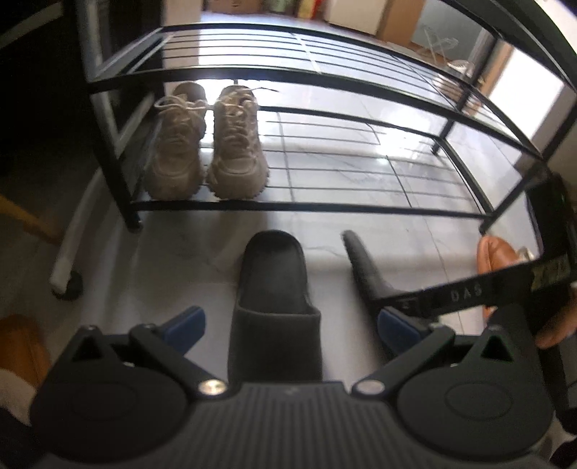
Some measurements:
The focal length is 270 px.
farther item, point 80,354 vs point 437,60 - Point 437,60
closer: point 444,210 or point 293,306 - Point 293,306
closer to camera (point 388,43 vs point 330,130) - Point 330,130
camera depth of point 73,298 - 28.1 centimeters
estimated 3D distance, point 388,43 to point 73,298 - 266.5 centimeters
